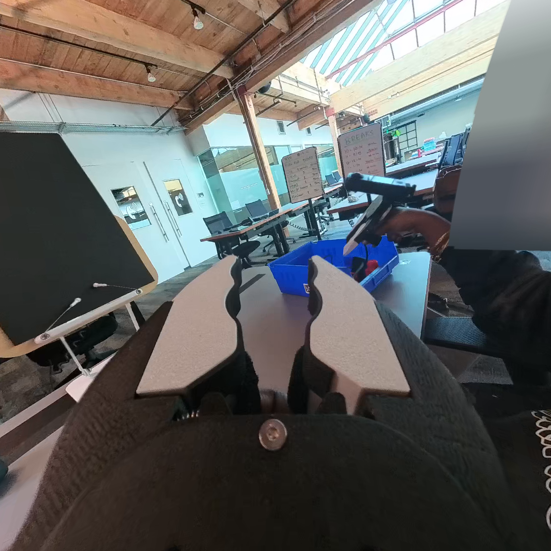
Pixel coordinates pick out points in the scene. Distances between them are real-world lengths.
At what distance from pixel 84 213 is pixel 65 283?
18.3cm

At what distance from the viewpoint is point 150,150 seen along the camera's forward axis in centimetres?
490.9

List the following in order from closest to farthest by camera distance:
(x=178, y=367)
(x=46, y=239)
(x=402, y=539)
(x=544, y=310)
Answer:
1. (x=402, y=539)
2. (x=178, y=367)
3. (x=544, y=310)
4. (x=46, y=239)

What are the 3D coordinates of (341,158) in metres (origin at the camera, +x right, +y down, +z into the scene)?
(0.418, -0.736, 1.455)

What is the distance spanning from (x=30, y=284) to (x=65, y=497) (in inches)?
25.01

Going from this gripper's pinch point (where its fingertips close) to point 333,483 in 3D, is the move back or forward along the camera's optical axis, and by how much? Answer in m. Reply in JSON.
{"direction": "back", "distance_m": 0.101}

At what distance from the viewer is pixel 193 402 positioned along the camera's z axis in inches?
2.49

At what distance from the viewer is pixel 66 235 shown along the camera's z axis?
53.8 centimetres

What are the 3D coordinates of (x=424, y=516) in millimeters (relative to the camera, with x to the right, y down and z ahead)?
(25, 41, 39)

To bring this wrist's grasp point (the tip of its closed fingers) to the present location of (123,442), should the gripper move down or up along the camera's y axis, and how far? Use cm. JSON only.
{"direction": "down", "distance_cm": 4.7}

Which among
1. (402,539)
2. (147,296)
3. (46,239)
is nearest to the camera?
(402,539)

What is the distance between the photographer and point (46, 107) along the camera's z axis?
3.562 meters

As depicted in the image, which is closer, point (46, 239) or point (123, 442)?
point (123, 442)

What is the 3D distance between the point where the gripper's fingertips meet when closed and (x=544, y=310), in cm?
47.8

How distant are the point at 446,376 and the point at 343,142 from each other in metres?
1.626

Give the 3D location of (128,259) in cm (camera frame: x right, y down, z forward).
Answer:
(-39.2, -4.3, 61.5)

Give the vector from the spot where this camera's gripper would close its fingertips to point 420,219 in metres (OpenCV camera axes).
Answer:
(0.273, -0.096, 0.290)

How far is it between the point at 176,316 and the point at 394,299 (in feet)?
1.721

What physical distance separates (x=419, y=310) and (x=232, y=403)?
383 mm

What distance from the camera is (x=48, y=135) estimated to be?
57.6 cm

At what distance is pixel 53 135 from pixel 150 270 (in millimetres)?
405

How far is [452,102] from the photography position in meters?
4.818

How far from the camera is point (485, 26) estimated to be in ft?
13.252

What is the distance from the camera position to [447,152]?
3.053 meters

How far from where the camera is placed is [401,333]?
0.078 metres

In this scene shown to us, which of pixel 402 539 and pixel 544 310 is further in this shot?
pixel 544 310

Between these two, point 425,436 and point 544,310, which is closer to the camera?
point 425,436
